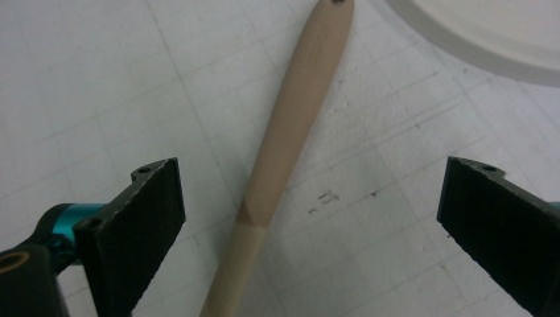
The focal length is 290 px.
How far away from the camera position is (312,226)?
13.0 centimetres

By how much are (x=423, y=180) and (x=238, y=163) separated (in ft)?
0.285

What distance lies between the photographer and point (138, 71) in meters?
0.154

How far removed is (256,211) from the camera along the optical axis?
12.1 centimetres

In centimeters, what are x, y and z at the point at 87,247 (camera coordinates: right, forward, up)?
(-3.7, 5.5, -1.7)

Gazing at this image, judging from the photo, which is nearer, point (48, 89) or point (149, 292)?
point (149, 292)

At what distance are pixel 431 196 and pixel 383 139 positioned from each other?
0.033 m

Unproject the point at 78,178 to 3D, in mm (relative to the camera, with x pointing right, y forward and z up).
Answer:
(-100, 141, -10)

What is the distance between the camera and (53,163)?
144 mm

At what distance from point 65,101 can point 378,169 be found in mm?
166

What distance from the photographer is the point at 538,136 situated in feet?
0.441

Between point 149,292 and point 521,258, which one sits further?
point 149,292

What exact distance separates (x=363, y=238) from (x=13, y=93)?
19.8 cm

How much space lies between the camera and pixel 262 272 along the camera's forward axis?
0.415ft

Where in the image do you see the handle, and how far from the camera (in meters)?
(291, 126), 0.126 meters

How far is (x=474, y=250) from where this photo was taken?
7.9 cm

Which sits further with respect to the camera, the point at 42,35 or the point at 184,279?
the point at 42,35

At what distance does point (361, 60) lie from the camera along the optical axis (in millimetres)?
148
